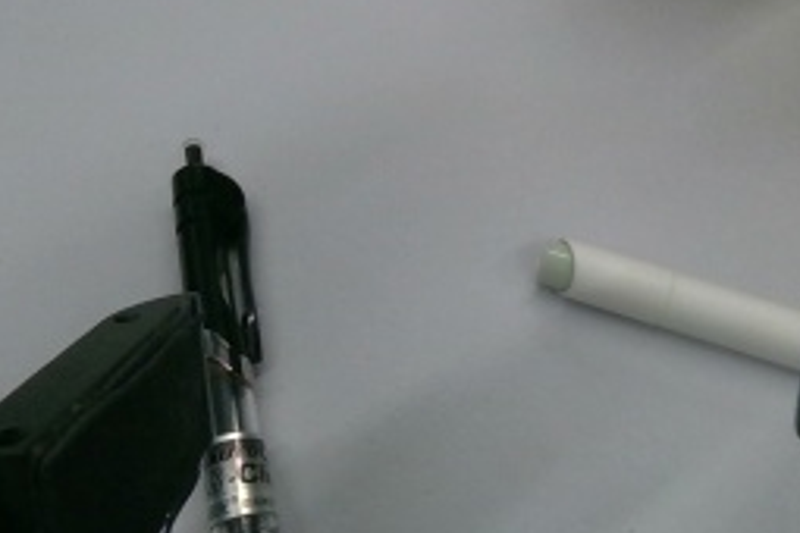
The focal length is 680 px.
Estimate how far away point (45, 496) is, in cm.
6.1
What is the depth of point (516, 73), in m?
0.19
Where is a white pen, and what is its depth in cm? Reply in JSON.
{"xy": [597, 277], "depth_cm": 15.2}
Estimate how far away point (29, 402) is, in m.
0.07
